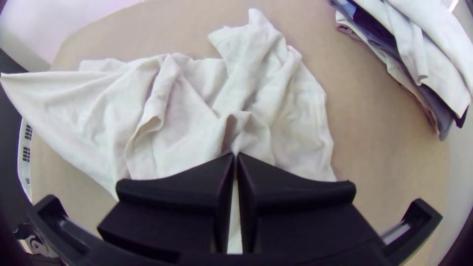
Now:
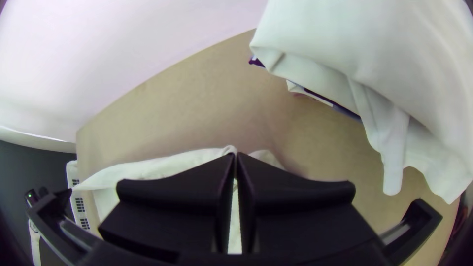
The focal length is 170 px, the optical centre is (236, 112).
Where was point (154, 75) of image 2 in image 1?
out of view
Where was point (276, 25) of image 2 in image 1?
out of view
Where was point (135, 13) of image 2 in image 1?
out of view
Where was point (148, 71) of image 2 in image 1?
out of view
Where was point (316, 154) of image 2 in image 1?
[354, 70]
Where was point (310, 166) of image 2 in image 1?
[350, 77]
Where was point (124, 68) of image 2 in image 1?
out of view
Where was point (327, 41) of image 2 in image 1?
out of view
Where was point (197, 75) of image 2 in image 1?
out of view
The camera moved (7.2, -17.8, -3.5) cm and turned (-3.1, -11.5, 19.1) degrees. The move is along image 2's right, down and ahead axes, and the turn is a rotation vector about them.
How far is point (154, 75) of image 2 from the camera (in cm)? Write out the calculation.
Same point in image 1: out of view, so can't triangulate
Depth ≈ 32.4 cm
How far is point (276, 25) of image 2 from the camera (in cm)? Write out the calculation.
Same point in image 1: out of view, so can't triangulate
Depth ≈ 10.4 cm
